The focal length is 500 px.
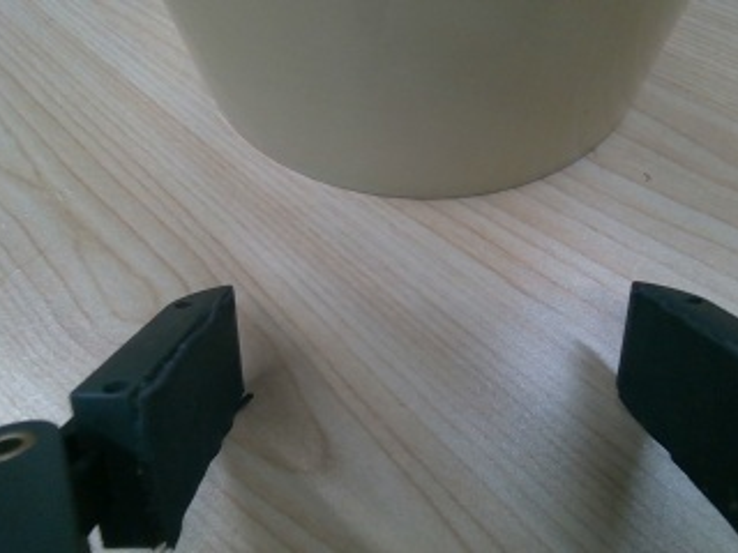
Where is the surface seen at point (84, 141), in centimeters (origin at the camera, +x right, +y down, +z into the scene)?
(-7.8, -3.7, 14.0)

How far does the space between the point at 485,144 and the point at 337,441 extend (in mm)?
71

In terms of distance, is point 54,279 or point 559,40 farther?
point 54,279

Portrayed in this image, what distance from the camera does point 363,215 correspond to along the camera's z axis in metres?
0.125

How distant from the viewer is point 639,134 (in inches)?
5.28

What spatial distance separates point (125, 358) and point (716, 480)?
3.16 inches

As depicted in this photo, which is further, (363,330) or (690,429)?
(363,330)

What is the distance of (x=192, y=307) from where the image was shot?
0.261ft

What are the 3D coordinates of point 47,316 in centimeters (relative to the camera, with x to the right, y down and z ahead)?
(-7.2, 0.9, 11.4)

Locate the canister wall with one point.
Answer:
[418,93]

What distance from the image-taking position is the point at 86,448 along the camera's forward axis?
59 mm

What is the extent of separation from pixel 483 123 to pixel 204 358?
2.85 inches

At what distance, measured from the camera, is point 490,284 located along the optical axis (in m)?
0.114

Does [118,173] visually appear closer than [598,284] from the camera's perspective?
No

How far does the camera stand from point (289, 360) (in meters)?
0.107

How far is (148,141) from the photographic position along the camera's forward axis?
0.139m

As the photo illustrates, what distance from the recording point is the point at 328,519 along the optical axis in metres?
0.092

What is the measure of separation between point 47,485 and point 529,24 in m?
0.095
